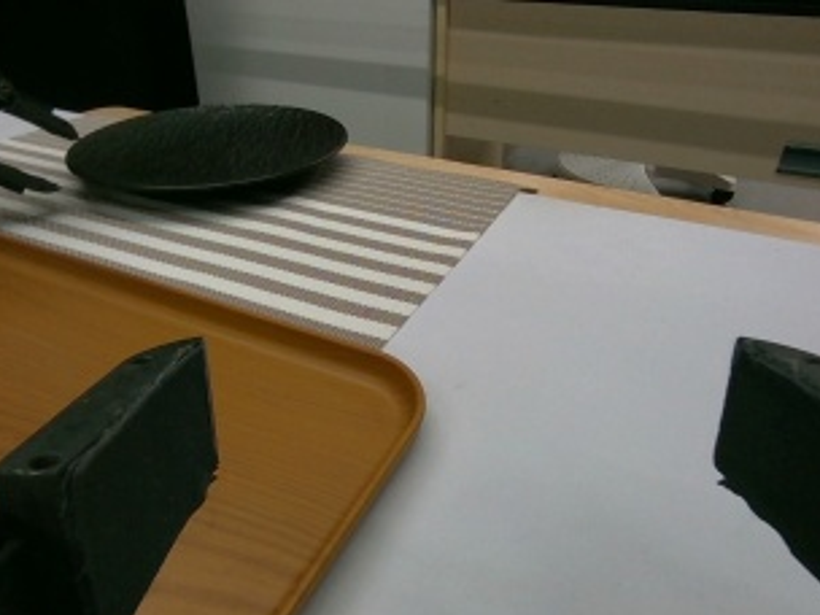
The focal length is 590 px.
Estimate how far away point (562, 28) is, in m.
1.290
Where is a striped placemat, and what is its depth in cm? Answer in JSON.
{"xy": [327, 254], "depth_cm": 34.5}
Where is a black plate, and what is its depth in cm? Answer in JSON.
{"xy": [203, 149], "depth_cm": 47.4}
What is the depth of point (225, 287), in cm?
31.3
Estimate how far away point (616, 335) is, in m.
0.280
